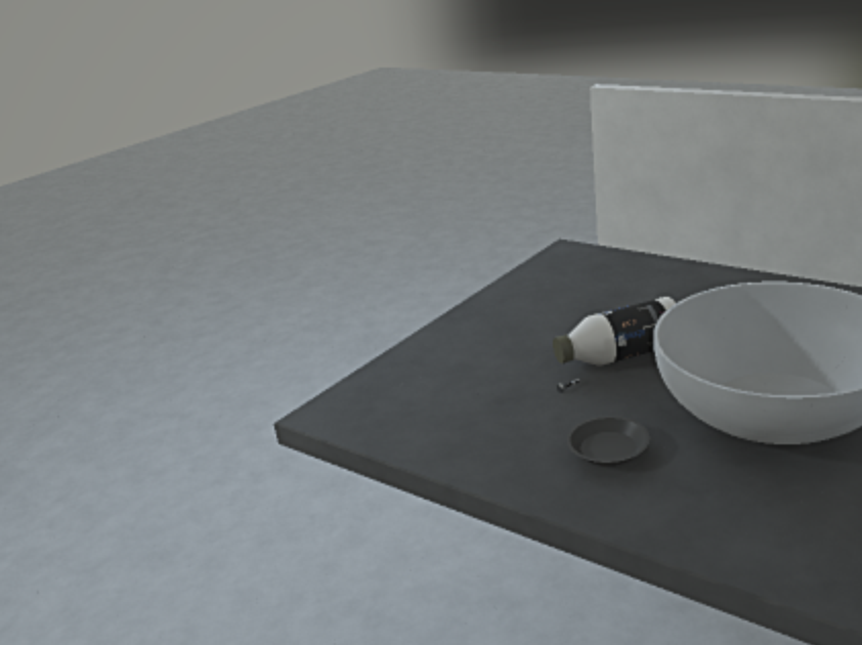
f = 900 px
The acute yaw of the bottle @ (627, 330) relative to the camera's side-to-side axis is 16°.
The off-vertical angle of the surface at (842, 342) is 36°.
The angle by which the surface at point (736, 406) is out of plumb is 8°.
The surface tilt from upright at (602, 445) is 90°.
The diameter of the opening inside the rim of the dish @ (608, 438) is 2.9 inches.
